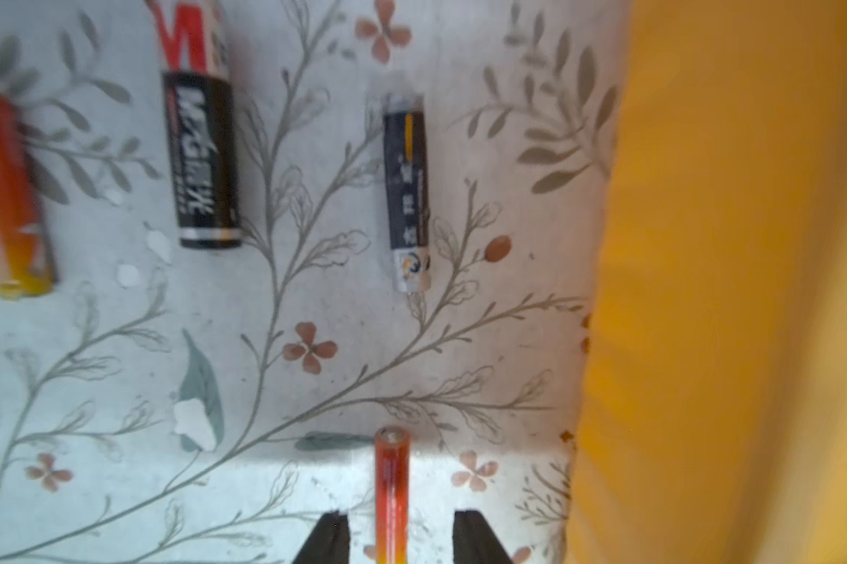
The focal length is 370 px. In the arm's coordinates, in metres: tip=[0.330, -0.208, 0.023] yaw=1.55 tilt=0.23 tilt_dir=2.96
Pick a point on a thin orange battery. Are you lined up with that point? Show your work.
Thin orange battery: at (390, 501)
Where the gripper would land: (409, 481)
Offset right in the image ≈ -0.006 m
Offset up in the image ≈ -0.002 m
Image right, in the arm's axes = (cos(yaw), sin(yaw)) = (cos(1.55), sin(1.55)) = (0.021, 1.000)
Image up, in the arm's axes = (-sin(yaw), cos(yaw)) = (-1.000, 0.021)
Move = offset right × image right + offset up × image up = -0.006 × (0.021, 1.000) + (-0.002) × (-1.000, 0.021) = (0.002, -0.006) m
New position = tip + move = (0.330, -0.208) + (0.002, -0.006) = (0.332, -0.214) m
Length of the move = √(0.002² + (-0.006)²) = 0.006 m
Lined up (within 0.02 m)? 0.006 < 0.02, so yes
